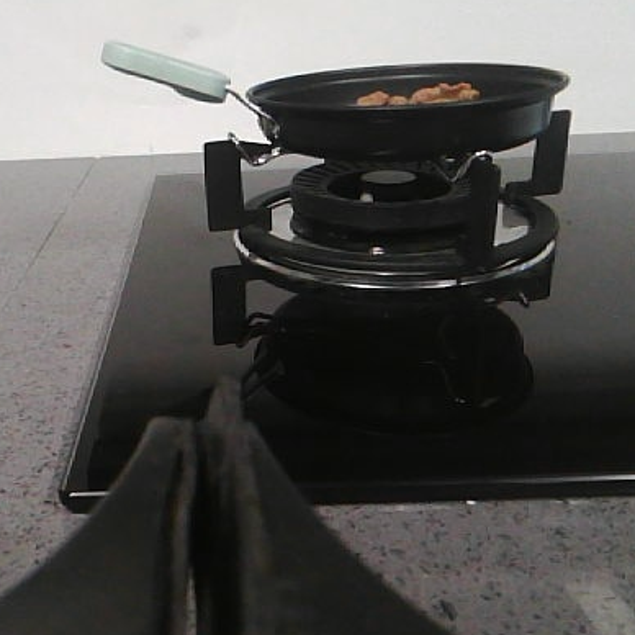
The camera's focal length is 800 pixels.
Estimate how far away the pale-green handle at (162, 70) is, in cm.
39.1
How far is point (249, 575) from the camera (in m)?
0.08
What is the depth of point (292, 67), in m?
0.69
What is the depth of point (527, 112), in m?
0.37
